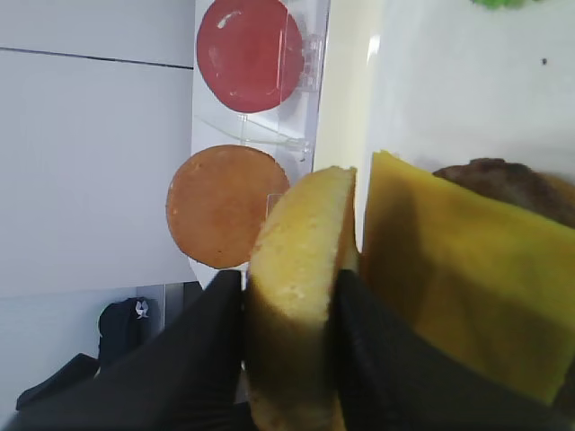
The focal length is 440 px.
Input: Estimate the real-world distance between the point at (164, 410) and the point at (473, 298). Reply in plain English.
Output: From the point at (164, 410) to the point at (473, 298) it is 10.7 centimeters.
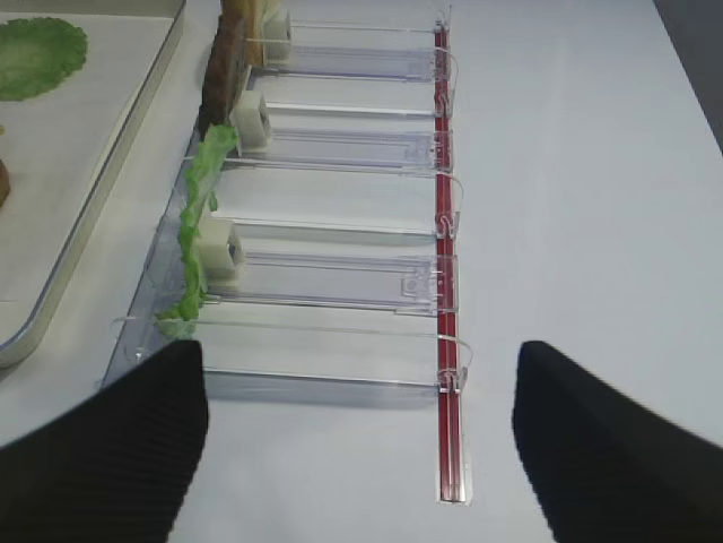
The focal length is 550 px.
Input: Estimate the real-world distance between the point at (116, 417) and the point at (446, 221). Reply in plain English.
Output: From the point at (116, 417) to the point at (446, 221) it is 29.9 centimeters.
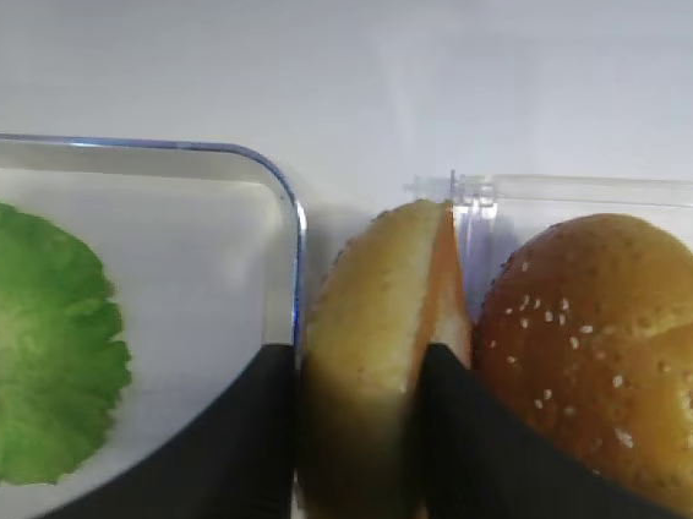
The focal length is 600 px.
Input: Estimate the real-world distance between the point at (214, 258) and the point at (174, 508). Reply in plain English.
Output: From the point at (214, 258) to the point at (174, 508) it is 17.6 centimeters.
